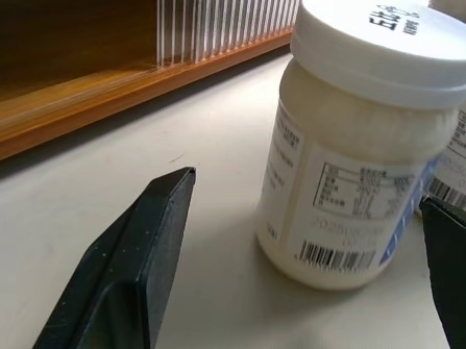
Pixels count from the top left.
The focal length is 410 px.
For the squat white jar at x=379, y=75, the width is five centimetres.
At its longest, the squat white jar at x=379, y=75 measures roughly eleven centimetres.
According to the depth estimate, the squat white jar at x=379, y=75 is eleven centimetres from the camera.
